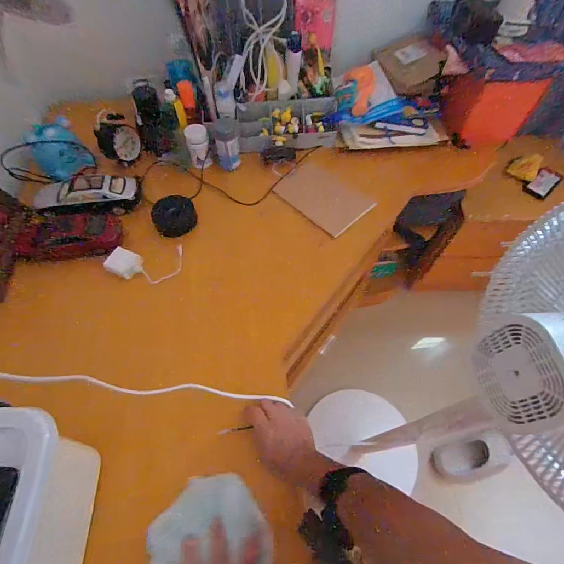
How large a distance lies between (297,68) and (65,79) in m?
0.474

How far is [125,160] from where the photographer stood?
768 millimetres

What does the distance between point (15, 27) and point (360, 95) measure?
677mm

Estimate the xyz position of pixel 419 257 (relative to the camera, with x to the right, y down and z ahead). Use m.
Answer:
(0.462, -0.084, 1.107)

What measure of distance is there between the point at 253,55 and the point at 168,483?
83.6cm

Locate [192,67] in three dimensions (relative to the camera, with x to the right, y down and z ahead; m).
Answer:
(-0.194, -0.464, 0.711)

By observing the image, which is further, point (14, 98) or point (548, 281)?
point (14, 98)

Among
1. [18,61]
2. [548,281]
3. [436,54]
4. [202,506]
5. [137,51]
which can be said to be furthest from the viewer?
[436,54]

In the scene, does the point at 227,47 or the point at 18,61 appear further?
the point at 227,47

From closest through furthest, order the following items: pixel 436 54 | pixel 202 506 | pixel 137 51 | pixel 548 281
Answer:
pixel 548 281 < pixel 202 506 < pixel 137 51 < pixel 436 54

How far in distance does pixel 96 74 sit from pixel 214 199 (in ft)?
1.100

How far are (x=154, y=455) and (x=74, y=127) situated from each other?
66.1 cm

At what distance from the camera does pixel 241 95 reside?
0.743m

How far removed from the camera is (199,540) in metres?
0.438

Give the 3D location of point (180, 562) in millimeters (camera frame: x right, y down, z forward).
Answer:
(-131, 363, 425)

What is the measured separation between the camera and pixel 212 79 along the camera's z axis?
28.68 inches

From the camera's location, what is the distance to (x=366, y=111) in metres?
0.791

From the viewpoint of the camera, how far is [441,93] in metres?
0.782

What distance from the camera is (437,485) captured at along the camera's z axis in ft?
3.319

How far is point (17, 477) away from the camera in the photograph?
32.3 centimetres

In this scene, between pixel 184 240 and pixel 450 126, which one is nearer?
pixel 184 240

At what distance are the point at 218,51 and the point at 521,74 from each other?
0.645 m

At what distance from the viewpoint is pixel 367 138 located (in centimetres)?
80.6
